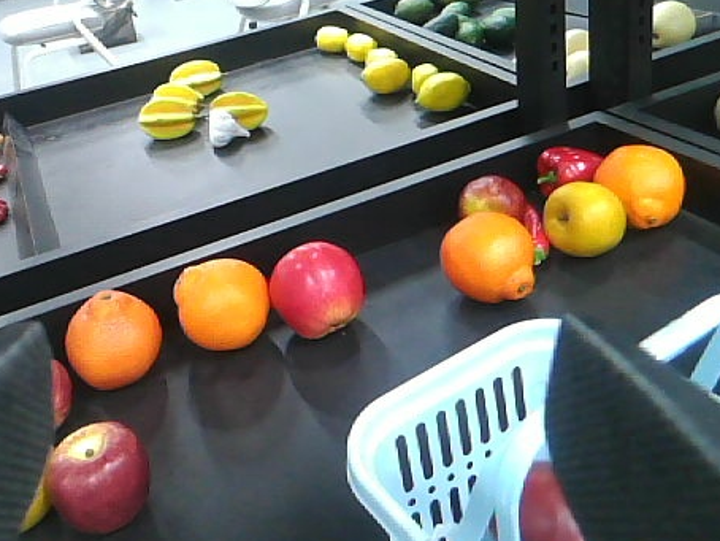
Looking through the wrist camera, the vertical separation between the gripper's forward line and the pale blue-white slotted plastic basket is 29 centimetres down.
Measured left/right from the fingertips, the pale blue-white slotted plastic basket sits 10 centimetres right.
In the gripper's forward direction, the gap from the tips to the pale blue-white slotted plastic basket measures 32 centimetres.
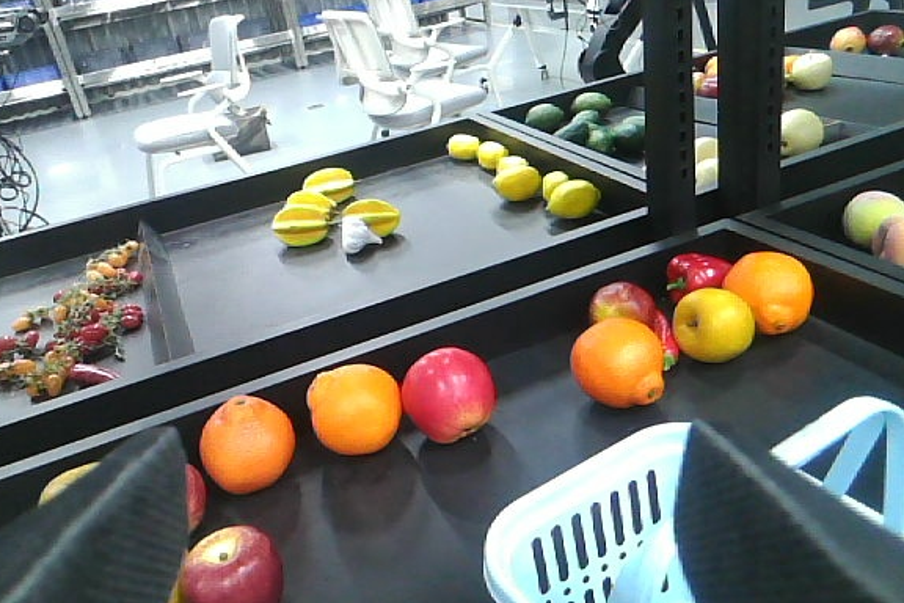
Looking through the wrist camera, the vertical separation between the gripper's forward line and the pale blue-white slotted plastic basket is 30 centimetres down.
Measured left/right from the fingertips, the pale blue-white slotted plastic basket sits 10 centimetres right.
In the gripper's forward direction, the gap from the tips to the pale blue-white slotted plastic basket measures 31 centimetres.
